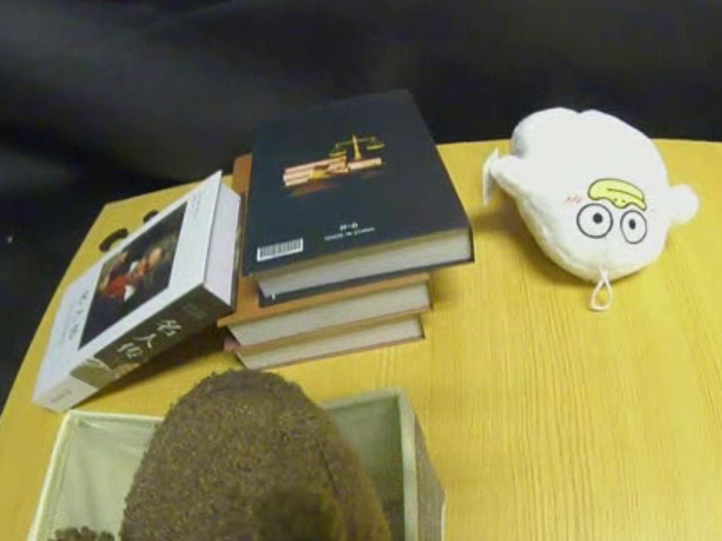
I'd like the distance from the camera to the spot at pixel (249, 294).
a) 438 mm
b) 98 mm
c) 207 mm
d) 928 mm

a

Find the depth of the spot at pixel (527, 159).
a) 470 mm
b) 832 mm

a

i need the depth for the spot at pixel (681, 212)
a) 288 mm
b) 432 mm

b

